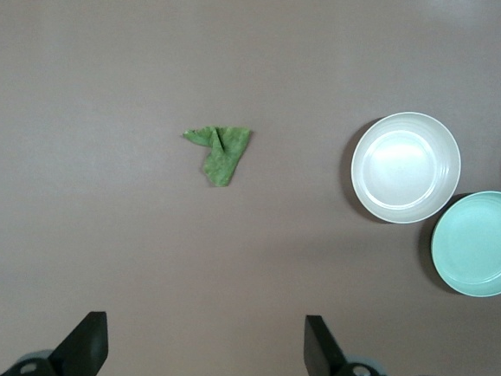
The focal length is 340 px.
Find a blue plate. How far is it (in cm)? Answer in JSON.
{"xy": [465, 246], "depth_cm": 62.7}
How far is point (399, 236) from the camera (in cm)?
63.0
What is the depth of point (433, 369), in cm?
65.4
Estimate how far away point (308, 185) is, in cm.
61.9
